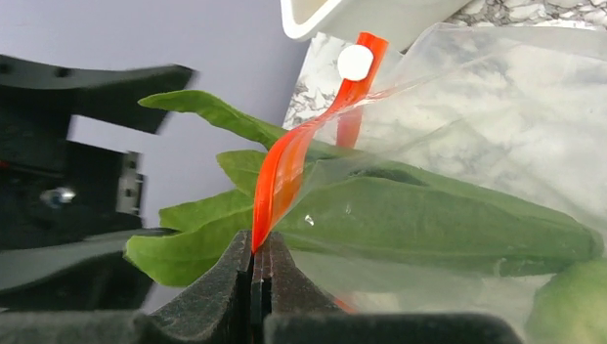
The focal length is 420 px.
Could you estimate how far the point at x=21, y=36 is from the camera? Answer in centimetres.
I'd say 52.4 centimetres.
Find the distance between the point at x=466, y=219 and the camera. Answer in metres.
I'd estimate 0.281 metres.
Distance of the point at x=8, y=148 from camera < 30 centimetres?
Yes
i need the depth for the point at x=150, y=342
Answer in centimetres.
That's 3.2 centimetres.
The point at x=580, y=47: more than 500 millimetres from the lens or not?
No
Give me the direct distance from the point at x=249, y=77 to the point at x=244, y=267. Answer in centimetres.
Close to 62.8 centimetres.
